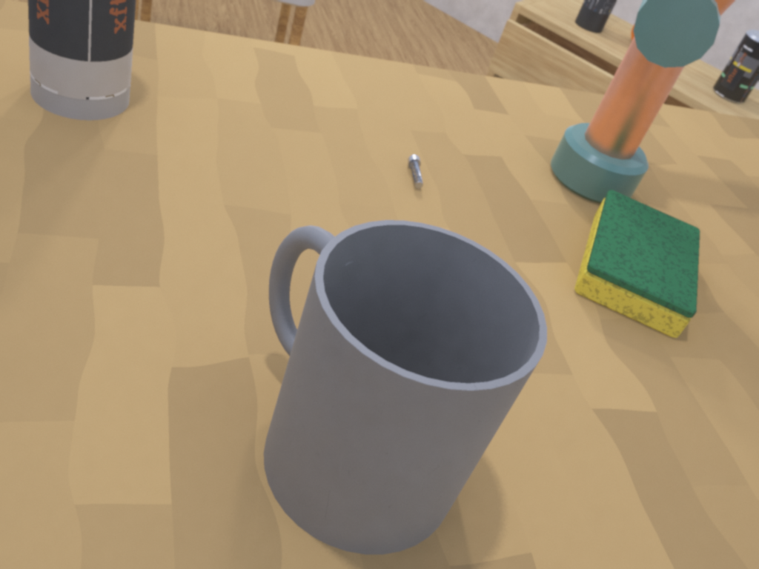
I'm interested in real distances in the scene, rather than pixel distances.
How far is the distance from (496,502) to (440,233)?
0.131 m

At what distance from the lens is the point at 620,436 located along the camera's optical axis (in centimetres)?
40.4

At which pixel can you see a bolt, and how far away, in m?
(416, 170), 0.537 m

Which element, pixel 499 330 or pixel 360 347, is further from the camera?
pixel 499 330

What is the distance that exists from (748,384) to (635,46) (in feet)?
0.803

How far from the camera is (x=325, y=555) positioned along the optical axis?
30.7 cm

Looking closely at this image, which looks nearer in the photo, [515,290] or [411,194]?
[515,290]

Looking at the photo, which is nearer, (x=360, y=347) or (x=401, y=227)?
(x=360, y=347)

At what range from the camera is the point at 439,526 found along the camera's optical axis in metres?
0.332

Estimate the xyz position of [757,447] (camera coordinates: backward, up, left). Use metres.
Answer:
(-0.427, -0.092, -0.214)

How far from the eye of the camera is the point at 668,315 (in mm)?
473

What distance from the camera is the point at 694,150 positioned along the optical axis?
71.9cm

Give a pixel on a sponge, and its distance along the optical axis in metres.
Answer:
[641,264], 0.491 metres

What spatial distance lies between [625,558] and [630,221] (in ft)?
0.845

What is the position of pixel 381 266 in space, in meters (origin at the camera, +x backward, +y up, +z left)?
(-0.319, 0.008, -0.001)

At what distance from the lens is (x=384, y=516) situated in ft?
0.961

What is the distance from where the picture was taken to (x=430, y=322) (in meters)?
0.339

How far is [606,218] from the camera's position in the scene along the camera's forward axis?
20.59 inches

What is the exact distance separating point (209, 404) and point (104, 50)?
245mm
